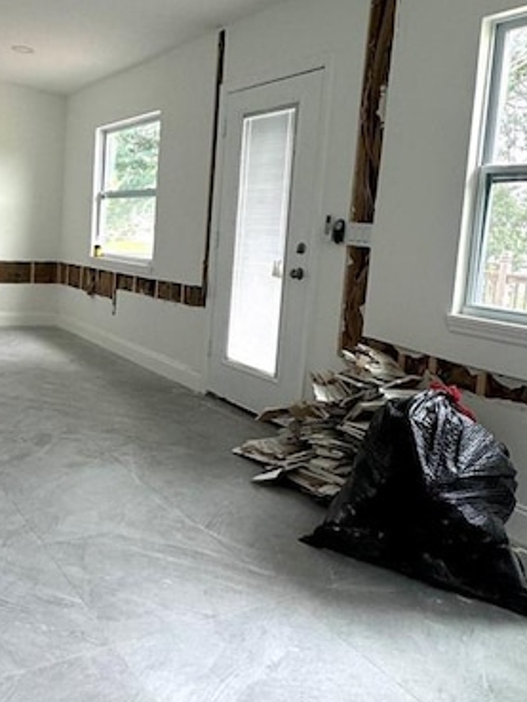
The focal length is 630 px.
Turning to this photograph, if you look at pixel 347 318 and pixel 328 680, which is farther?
pixel 347 318

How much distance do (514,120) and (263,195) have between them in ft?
5.36

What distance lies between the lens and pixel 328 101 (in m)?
3.49

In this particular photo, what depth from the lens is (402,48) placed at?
307 centimetres

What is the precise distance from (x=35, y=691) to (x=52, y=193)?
18.8 feet

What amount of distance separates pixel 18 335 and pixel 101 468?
11.5ft

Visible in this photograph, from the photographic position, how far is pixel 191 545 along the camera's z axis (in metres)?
2.36

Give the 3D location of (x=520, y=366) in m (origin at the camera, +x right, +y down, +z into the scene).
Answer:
(0.97, 0.03, 2.75)

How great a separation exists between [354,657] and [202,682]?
17.7 inches

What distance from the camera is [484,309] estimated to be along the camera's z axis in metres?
2.92

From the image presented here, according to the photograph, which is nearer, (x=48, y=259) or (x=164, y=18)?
(x=164, y=18)

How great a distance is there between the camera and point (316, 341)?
3.67 m

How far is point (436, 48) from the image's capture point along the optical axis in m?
2.93

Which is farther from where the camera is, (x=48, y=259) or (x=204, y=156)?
(x=48, y=259)

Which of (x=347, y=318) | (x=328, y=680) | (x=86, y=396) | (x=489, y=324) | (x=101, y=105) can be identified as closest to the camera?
(x=328, y=680)

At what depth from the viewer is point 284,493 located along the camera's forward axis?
295 cm

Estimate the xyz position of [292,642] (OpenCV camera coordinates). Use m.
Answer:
(0.05, 0.80, 1.91)

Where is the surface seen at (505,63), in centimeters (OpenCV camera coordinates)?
(97, -122, 278)

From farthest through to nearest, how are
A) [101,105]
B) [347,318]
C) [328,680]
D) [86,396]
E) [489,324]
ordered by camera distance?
[101,105] > [86,396] > [347,318] > [489,324] > [328,680]

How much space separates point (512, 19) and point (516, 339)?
131cm

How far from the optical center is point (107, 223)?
19.1 ft

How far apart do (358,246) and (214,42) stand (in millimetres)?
2033

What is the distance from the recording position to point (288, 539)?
8.27 feet
